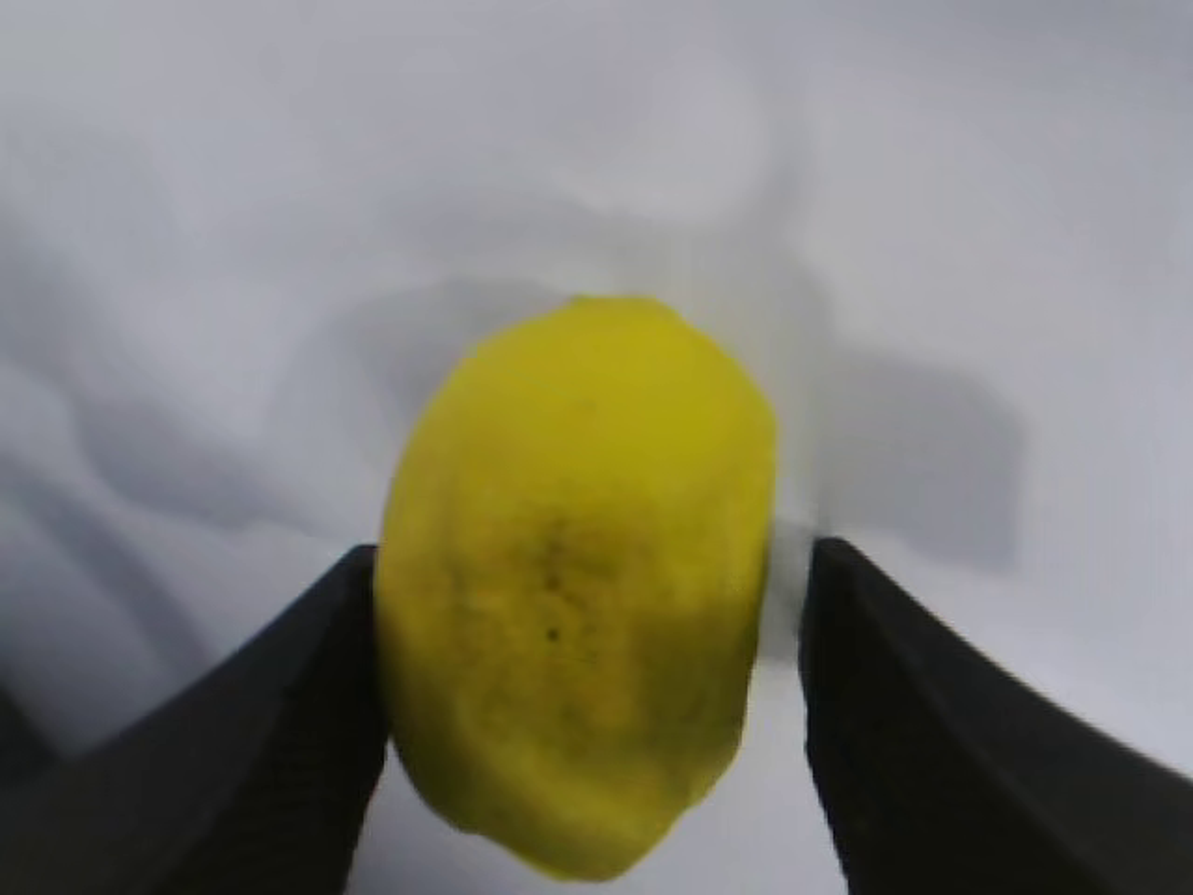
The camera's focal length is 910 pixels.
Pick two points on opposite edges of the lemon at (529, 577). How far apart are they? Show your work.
Actual span ≈ 4.2 cm
Opposite edges: (377, 556), (759, 610)
Span in pixels = √((759 - 377)² + (610 - 556)²) = 386 px
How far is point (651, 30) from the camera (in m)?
0.107
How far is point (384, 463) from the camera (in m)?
0.135
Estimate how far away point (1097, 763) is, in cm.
7.2
